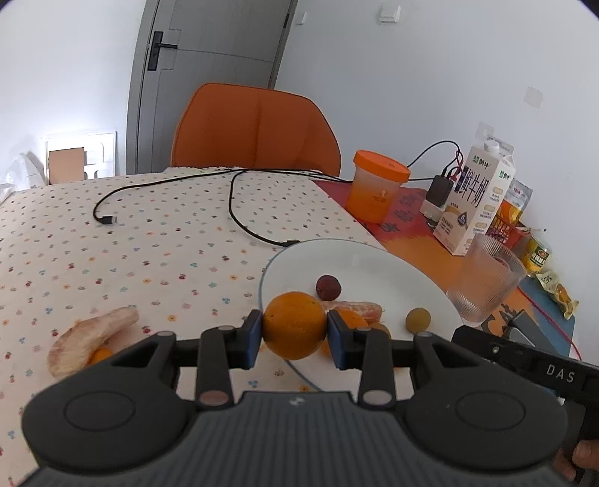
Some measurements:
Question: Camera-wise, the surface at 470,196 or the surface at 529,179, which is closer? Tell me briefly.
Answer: The surface at 470,196 is in front.

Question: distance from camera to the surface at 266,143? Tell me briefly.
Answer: 73.1 cm or so.

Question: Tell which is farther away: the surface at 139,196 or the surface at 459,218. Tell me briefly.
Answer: It would be the surface at 459,218.

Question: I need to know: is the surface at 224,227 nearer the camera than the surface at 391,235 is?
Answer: Yes.

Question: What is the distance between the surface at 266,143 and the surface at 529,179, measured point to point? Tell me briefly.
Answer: Best guess: 73.8 cm.

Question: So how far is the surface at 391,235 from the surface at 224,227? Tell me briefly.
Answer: ~27.8 cm

